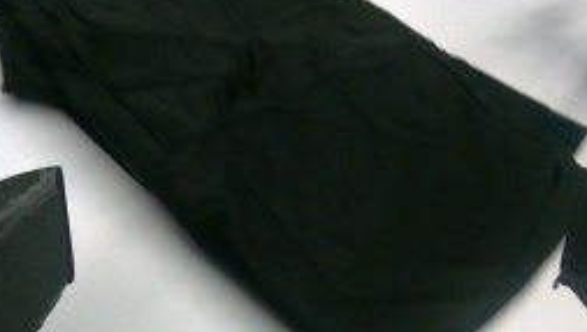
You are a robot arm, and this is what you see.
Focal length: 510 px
the spot at (339, 80) distance from viewpoint (inches) = 10.8
additional distance the spot at (397, 12) beyond the spot at (537, 321) (inches) = 6.1
how much farther the spot at (548, 142) is than the spot at (24, 112) (inches) = 2.4
far object the spot at (548, 300) vs the spot at (184, 22) = spot at (184, 22)
